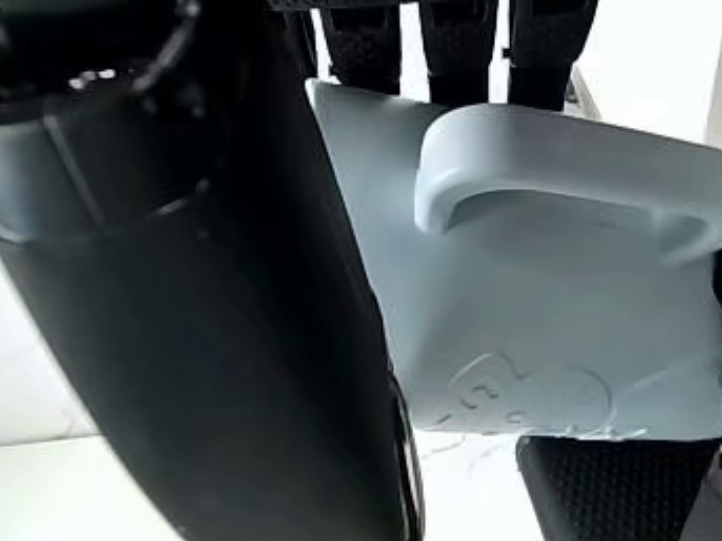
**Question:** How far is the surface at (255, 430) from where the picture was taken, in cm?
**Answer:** About 7.0 centimetres.

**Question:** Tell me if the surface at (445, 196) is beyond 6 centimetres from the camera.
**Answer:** Yes.

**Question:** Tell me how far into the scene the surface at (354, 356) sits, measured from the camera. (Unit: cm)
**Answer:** About 7.1 centimetres.

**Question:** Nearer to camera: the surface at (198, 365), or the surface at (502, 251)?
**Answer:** The surface at (198, 365).

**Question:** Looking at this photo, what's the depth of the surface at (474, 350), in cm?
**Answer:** About 11.4 centimetres.

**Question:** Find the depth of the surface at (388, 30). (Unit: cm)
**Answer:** About 11.9 centimetres.

